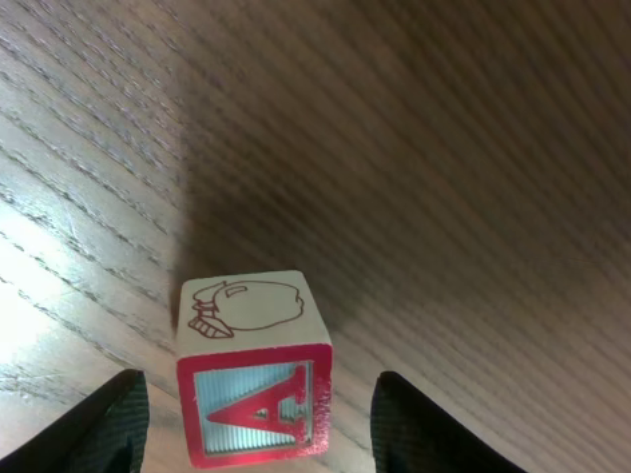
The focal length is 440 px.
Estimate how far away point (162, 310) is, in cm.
10.9
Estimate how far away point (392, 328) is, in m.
0.119
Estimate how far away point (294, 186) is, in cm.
10.0
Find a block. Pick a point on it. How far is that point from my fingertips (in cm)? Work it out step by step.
Where the fingertips would meet: at (251, 394), depth ≈ 9.5 cm
Block: at (254, 338), depth ≈ 8.3 cm
Forward = object depth − fingertip depth = 8.3 − 9.5 = -1.2 cm
Right of the fingertips ≈ 0.1 cm
Down from the fingertips ≈ -1.5 cm
Straight-line distance = √(forward² + right² + down²) = √((-1.2)² + 0.1² + (-1.5)²) = 1.9 cm
